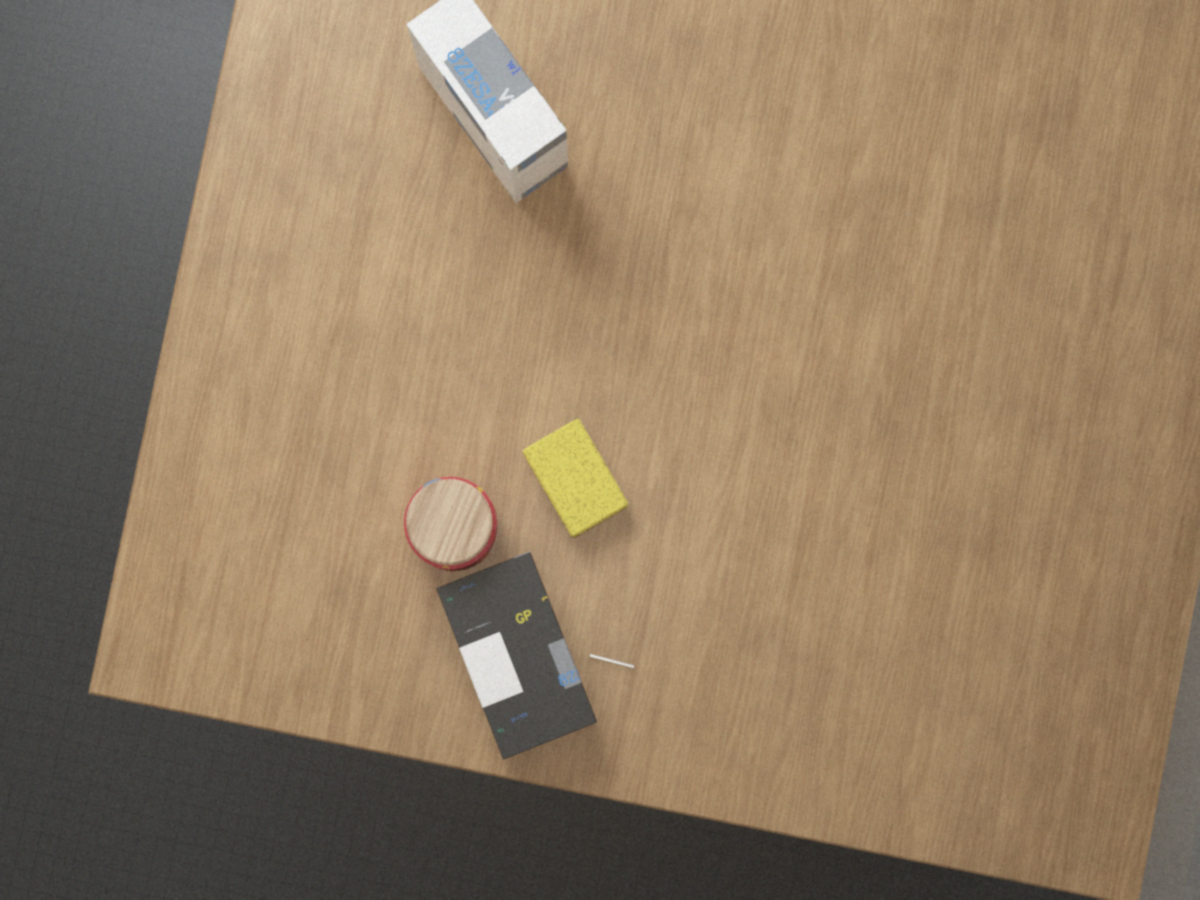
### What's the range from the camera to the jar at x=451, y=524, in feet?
~9.0 ft

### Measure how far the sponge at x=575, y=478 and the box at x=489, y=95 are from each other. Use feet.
~1.2 ft

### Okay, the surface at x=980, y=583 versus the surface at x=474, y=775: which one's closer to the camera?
the surface at x=980, y=583

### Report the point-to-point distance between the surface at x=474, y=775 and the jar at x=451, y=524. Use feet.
~3.3 ft

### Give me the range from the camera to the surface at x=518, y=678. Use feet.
~9.1 ft

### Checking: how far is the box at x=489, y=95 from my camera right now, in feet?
~8.8 ft

